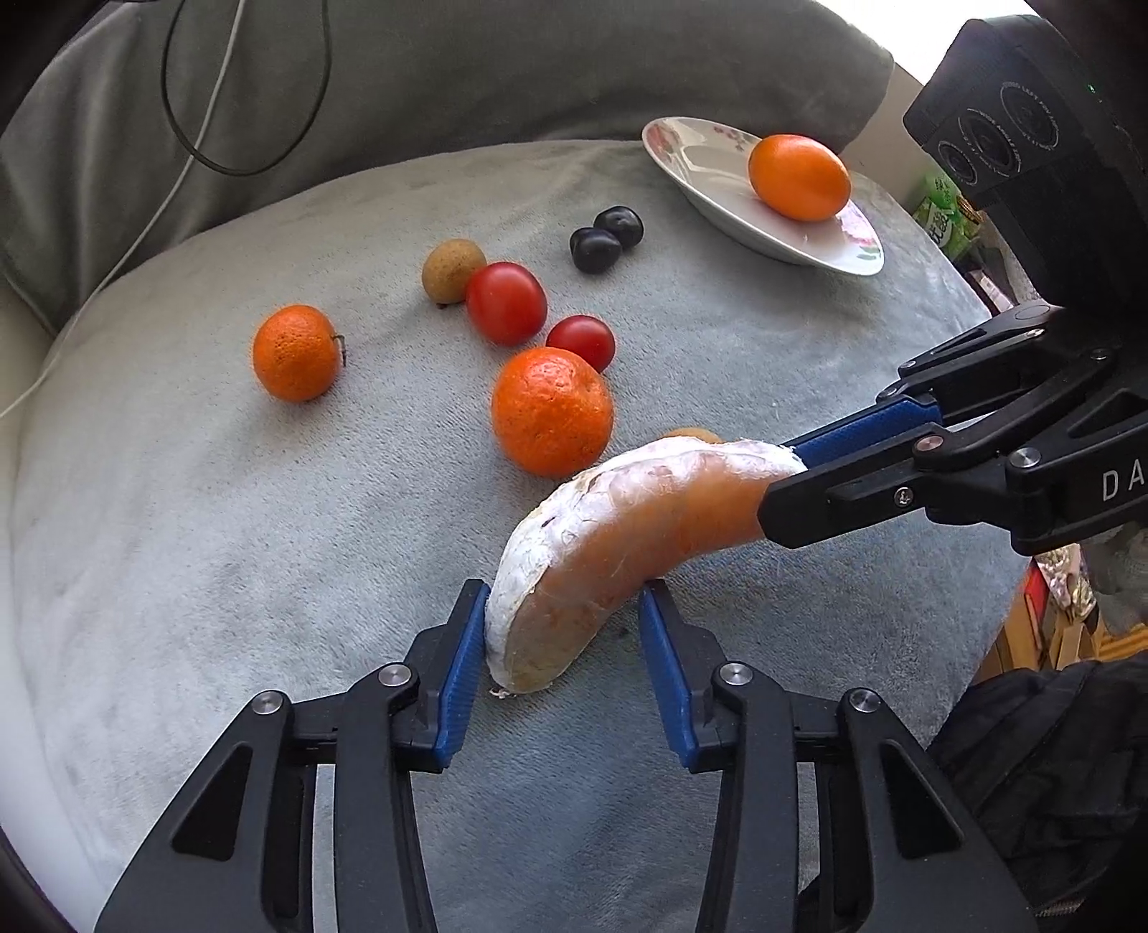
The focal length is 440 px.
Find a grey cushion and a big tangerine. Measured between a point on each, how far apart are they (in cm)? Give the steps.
Grey cushion: at (216, 575), depth ≈ 11.6 cm
Big tangerine: at (551, 411), depth ≈ 12.3 cm
Offset in the image plane ≈ 13.0 cm
Depth offset = 12.3 - 11.6 = 0.7 cm
Total distance = √(offset in the image plane² + depth offset²) = √(13.0² + 0.7²) = 13.0 cm
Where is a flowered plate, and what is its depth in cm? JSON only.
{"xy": [689, 155], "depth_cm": 24.1}
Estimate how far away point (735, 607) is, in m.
0.138
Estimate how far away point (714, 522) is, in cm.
10.9
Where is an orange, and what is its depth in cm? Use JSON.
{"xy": [798, 178], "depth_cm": 20.4}
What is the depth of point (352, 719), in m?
0.063
